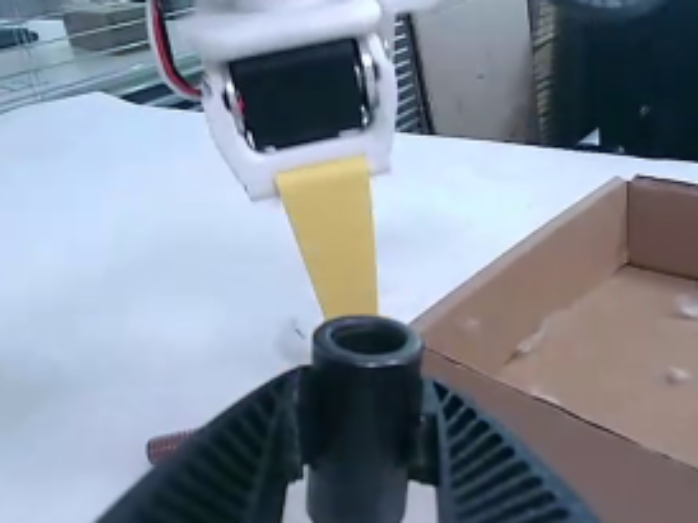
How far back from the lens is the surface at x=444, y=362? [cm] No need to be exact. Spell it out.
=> Twenty centimetres
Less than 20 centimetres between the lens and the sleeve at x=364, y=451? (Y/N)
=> Y
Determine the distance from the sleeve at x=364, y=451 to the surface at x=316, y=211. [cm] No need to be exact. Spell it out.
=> Eight centimetres
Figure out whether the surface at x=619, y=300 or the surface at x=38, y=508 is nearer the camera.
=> The surface at x=38, y=508
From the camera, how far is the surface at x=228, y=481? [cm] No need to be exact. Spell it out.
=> Ten centimetres
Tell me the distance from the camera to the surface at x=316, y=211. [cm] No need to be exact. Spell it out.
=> Eighteen centimetres
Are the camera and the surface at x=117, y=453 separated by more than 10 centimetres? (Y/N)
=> Y
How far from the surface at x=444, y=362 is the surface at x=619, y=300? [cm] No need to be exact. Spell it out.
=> Twelve centimetres
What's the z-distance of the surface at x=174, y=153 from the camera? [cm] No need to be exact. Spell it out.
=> Fifty-five centimetres
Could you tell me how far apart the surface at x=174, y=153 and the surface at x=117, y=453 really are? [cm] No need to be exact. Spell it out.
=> Thirty-five centimetres
